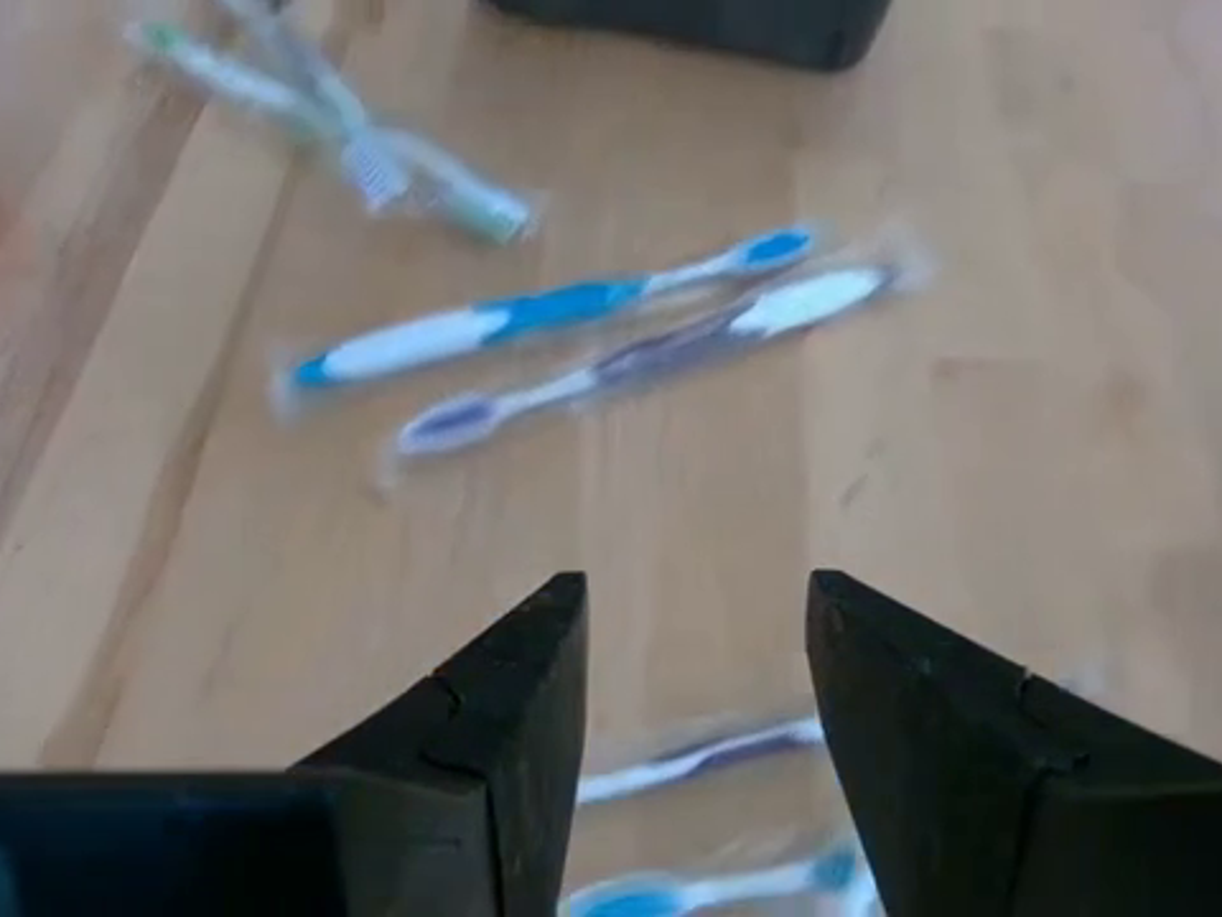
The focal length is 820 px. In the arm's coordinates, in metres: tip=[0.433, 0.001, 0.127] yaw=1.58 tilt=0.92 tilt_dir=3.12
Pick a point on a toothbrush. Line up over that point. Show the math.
Toothbrush: pixel (454, 332)
Going straight down, the gripper lands at: (635, 783)
Gap right in the picture: about -0.060 m
Gap up in the picture: about 0.137 m
Picture right, in the arm's axes = (cos(yaw), sin(yaw)) = (cos(1.58), sin(1.58)) = (-0.009, 1.000)
Picture up, in the arm's axes = (-sin(yaw), cos(yaw)) = (-1.000, -0.009)
Move = gap right * picture right + gap up * picture up = -0.060 * (-0.009, 1.000) + 0.137 * (-1.000, -0.009) = (-0.136, -0.061) m
Target = tip + move = (0.433, 0.001) + (-0.136, -0.061) = (0.297, -0.060) m
Length of the move = sqrt((-0.136)^2 + (-0.061)^2) = 0.149 m
Already lined up (within 0.02 m)? 0.149 >= 0.02, so no
